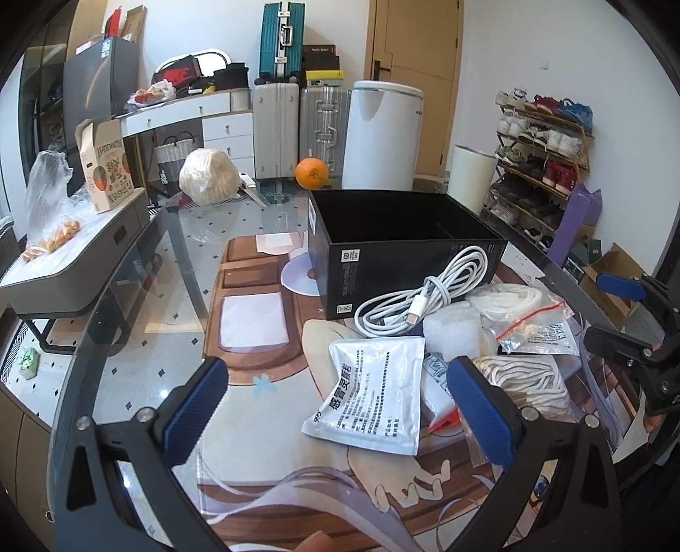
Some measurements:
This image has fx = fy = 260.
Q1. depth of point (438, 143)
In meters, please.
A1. ~2.18 m

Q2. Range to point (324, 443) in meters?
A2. ~0.14 m

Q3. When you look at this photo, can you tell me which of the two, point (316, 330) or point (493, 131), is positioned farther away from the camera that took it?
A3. point (493, 131)

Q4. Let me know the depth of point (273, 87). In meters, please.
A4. ~1.25 m

